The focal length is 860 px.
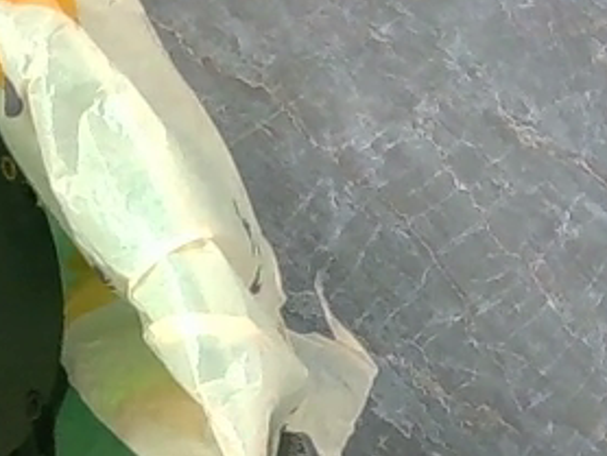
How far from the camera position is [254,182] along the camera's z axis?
0.41 meters

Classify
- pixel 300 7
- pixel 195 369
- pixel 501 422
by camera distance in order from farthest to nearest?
pixel 300 7
pixel 501 422
pixel 195 369

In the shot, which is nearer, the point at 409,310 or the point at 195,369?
the point at 195,369

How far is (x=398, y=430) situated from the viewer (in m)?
0.38

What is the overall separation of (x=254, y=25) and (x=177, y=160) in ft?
1.09

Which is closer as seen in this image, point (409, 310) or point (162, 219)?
point (162, 219)

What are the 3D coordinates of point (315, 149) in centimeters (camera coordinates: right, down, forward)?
(0.6, -3.6, 41.5)

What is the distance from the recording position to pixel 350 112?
0.42 metres

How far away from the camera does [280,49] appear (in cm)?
43.1

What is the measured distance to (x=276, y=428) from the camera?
0.11m

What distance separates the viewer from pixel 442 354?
0.39 metres

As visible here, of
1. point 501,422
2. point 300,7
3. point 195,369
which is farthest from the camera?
point 300,7

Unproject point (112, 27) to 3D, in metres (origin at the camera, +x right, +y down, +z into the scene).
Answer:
(-0.027, -0.028, 0.122)

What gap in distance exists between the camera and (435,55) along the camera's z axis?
43.1 centimetres

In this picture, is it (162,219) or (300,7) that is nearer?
(162,219)

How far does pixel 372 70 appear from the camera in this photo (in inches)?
16.85

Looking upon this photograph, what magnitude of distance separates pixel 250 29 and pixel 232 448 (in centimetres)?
35.0

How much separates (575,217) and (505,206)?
33 mm

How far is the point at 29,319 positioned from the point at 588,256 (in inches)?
12.55

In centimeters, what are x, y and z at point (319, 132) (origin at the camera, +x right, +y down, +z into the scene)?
(0.8, -4.5, 41.8)

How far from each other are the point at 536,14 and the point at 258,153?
0.15 metres

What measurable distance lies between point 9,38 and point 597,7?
38.0 centimetres

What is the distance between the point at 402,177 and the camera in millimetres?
411
